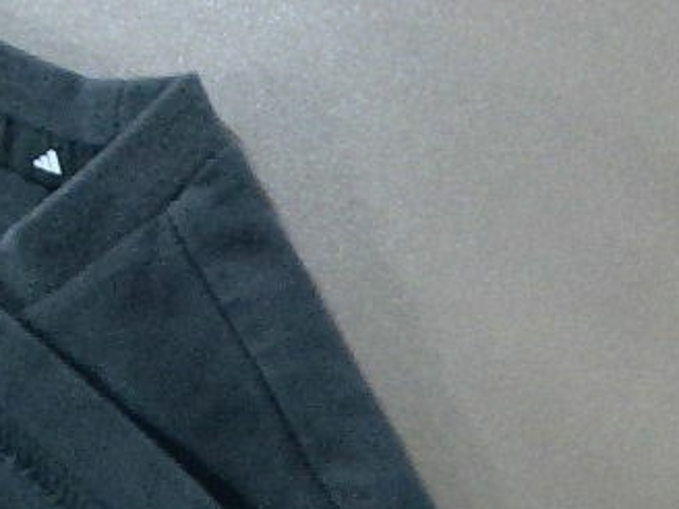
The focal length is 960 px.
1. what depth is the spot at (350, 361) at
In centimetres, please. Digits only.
17.2
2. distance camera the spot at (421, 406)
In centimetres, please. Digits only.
16.8
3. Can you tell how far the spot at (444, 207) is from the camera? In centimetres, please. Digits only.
17.7
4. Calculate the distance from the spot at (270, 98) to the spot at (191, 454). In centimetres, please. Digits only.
7.0
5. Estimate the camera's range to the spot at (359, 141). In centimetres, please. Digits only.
18.3
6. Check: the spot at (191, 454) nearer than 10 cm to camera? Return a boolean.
False
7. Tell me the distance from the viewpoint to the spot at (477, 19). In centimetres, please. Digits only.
18.5
